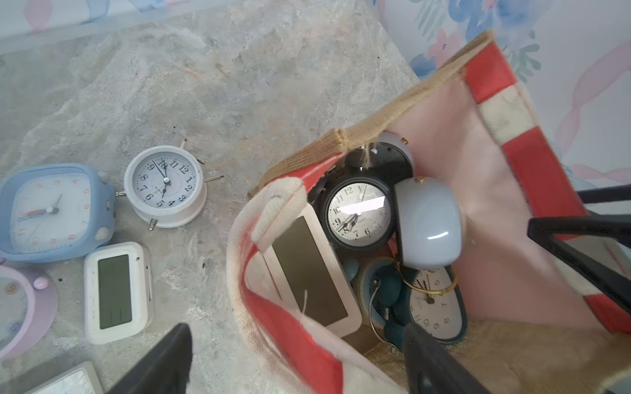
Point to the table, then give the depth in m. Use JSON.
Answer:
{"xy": [221, 77], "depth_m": 0.383}

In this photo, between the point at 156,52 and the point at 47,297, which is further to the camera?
the point at 156,52

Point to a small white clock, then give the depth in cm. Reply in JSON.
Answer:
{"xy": [117, 292], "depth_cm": 25.4}

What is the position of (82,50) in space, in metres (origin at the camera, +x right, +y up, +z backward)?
(-0.320, 0.189, -0.326)

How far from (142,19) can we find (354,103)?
0.360 metres

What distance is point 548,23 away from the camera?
0.399 meters

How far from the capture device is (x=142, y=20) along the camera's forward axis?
36.9 cm

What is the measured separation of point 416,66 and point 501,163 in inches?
17.32

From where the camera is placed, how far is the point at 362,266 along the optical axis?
1.046 feet

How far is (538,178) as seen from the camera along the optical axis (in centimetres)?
21.9

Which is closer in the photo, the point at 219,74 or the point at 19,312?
the point at 19,312

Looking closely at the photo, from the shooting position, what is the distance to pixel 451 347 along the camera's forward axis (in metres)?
0.276

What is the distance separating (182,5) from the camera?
0.398 metres

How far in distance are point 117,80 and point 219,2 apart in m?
0.220

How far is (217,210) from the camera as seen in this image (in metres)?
0.332

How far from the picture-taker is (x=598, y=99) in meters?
0.399

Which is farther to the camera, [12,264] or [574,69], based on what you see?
[574,69]

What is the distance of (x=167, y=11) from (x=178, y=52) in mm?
80

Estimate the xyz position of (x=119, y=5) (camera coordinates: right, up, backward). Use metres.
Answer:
(-0.299, 0.274, -0.362)
